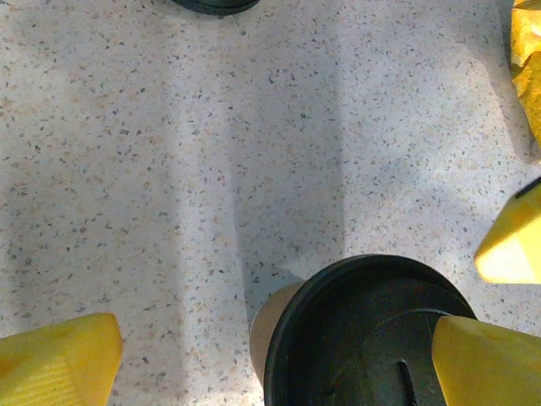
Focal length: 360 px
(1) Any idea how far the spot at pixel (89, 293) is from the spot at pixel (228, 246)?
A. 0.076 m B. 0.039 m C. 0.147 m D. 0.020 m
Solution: A
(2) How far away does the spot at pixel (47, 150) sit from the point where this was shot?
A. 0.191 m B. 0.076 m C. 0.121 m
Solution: A
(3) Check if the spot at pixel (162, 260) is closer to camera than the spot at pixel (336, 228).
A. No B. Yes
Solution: B
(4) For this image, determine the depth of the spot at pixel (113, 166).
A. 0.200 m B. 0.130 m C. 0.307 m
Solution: A
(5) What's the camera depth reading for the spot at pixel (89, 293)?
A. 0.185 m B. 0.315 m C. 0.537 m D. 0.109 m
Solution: A
